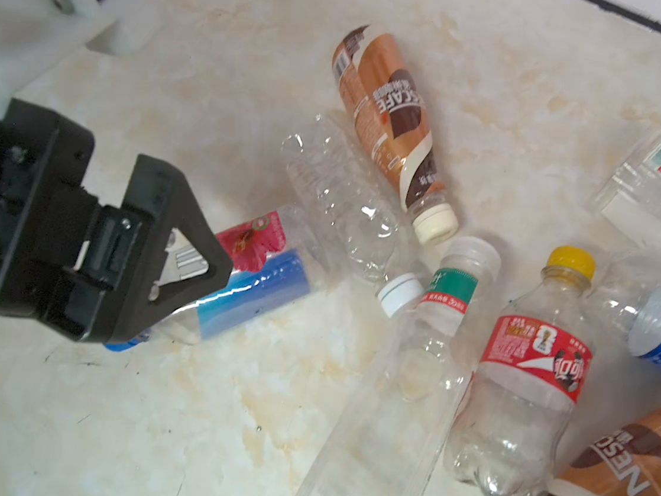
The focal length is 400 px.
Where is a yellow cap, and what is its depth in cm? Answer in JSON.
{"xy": [571, 258], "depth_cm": 26.3}
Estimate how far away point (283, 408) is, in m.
0.29
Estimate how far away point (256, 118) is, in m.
0.37
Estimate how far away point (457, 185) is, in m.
0.34
